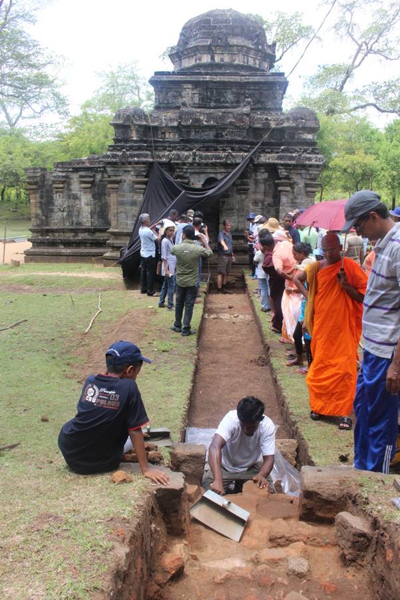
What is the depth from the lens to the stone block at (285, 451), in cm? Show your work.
Edges: (293, 439), (293, 466)
True size across the view ≈ 25.1 cm
Size in the image = 466 - 439 = 27 px
Focal length ≈ 490 px
Depth = focal length × true size / size in the image = 490 × 25.1 / 27 = 455.5 cm
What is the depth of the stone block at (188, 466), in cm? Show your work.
Edges: (188, 443), (188, 483)
True size across the view ≈ 31.2 cm
Size in the image = 483 - 443 = 40 px
Depth = focal length × true size / size in the image = 490 × 31.2 / 40 = 382.2 cm
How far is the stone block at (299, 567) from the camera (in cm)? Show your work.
Edges: (287, 567), (309, 567)
True size across the view ≈ 12.0 cm
Size in the image = 309 - 287 = 22 px
Depth = focal length × true size / size in the image = 490 × 12.0 / 22 = 267.3 cm
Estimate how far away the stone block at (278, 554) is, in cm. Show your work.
Edges: (251, 560), (306, 549)
True size across the view ≈ 32.3 cm
Size in the image = √((306 - 251)² + (560 - 549)²) = 56 px
Depth = focal length × true size / size in the image = 490 × 32.3 / 56 = 282.6 cm
